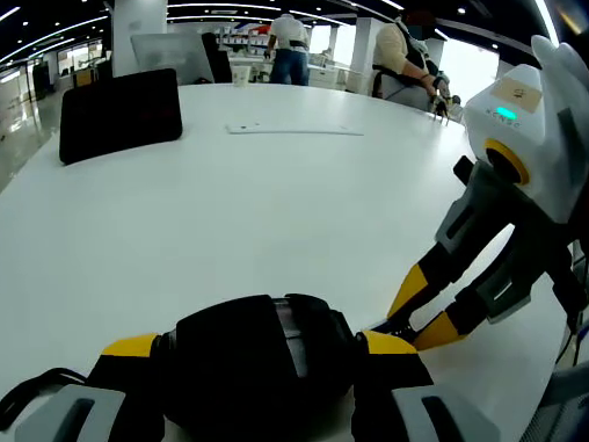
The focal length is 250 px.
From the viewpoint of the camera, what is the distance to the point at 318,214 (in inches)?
10.75

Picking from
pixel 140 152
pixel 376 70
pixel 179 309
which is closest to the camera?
pixel 179 309

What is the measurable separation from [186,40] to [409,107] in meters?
1.305

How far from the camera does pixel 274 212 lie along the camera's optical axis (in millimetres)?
262

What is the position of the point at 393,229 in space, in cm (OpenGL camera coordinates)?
(11.9, -0.9, -27.7)

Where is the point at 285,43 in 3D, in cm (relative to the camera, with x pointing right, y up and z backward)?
(-3.8, 202.1, -227.2)

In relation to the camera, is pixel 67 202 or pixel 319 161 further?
pixel 319 161

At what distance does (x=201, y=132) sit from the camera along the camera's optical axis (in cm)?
41.0

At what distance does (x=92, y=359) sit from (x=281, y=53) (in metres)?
3.033

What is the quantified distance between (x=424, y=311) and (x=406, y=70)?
1461 mm

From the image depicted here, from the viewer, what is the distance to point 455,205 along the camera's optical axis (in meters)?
0.147

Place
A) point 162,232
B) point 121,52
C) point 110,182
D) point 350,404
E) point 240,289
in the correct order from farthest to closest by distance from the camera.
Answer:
point 121,52 → point 110,182 → point 162,232 → point 240,289 → point 350,404

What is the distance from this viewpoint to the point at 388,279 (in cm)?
21.7

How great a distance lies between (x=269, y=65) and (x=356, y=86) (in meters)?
3.036

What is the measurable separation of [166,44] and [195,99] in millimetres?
540

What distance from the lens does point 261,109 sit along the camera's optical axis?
57.9 cm

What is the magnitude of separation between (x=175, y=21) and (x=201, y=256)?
6.951 metres

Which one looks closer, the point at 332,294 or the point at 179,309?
the point at 179,309

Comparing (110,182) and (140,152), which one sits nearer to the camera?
(110,182)

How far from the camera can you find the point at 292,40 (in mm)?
2245

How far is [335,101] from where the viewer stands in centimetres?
83.5

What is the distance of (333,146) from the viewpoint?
443 millimetres

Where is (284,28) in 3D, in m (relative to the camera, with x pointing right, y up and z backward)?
(-0.040, 2.195, -2.174)
